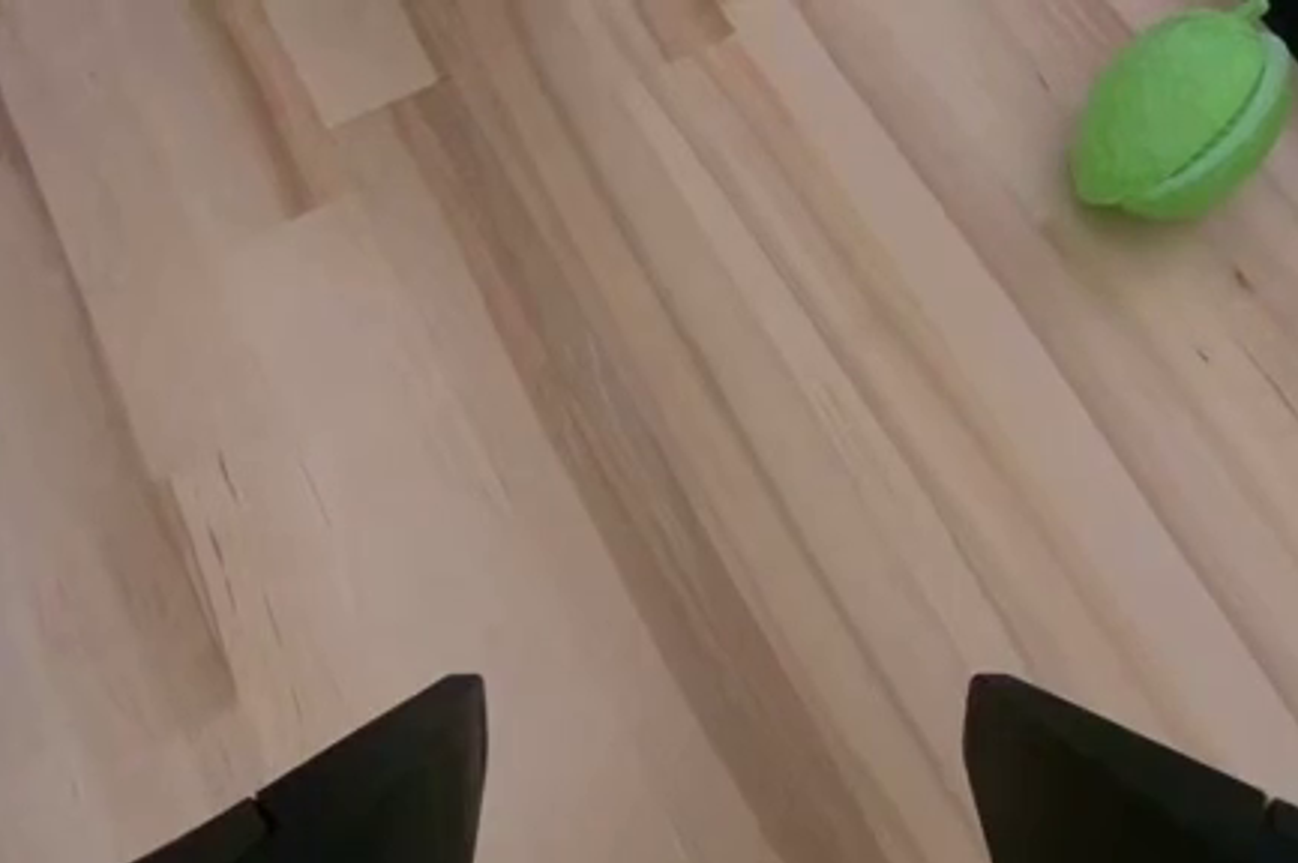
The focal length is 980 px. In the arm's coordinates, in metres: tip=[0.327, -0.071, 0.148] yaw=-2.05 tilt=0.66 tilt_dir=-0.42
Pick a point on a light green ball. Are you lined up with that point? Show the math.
Light green ball: pixel (1185, 109)
Spot straight below the gripper: (719, 794)
Gap right in the picture ≈ 0.134 m
Gap up in the picture ≈ 0.182 m
Picture right, in the arm's axes = (cos(yaw), sin(yaw)) = (cos(-2.05), sin(-2.05)) = (-0.461, -0.887)
Picture up, in the arm's axes = (-sin(yaw), cos(yaw)) = (0.887, -0.461)
Move = gap right × picture right + gap up × picture up = 0.134 × (-0.461, -0.887) + 0.182 × (0.887, -0.461) = (0.100, -0.203) m
Target = tip + move = (0.327, -0.071) + (0.100, -0.203) = (0.427, -0.274) m
Distance to move = √(0.100² + (-0.203)²) = 0.226 m
Lined up (within 0.02 m)? 0.226 ≥ 0.02, so no
